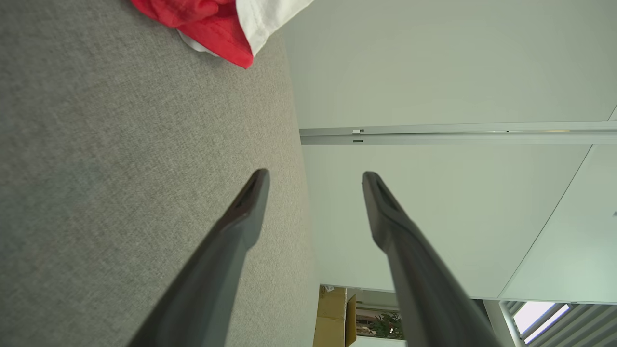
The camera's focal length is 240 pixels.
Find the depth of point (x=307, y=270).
48.9 cm.
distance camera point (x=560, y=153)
64.5 cm.
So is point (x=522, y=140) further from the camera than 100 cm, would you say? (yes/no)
No.
